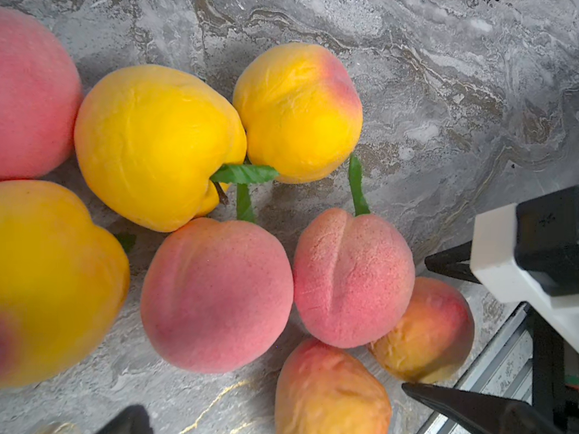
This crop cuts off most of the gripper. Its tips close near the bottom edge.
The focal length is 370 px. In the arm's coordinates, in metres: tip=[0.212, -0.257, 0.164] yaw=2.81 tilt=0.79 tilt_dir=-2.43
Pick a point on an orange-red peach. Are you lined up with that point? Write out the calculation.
Orange-red peach: pixel (331, 402)
Where the gripper would land if it went straight down: (242, 367)
Gap right in the image ≈ 0.051 m
Gap up in the image ≈ -0.023 m
Image right, in the arm's axes = (cos(yaw), sin(yaw)) = (cos(2.81), sin(2.81)) = (-0.946, 0.326)
Image up, in the arm's axes = (-sin(yaw), cos(yaw)) = (-0.326, -0.946)
Move = gap right × image right + gap up × image up = 0.051 × (-0.946, 0.326) + (-0.023) × (-0.326, -0.946) = (-0.041, 0.038) m
New position = tip + move = (0.212, -0.257) + (-0.041, 0.038) = (0.171, -0.219) m
Distance to move = √((-0.041)² + 0.038²) = 0.056 m
Lined up (within 0.02 m)? 0.056 ≥ 0.02, so no
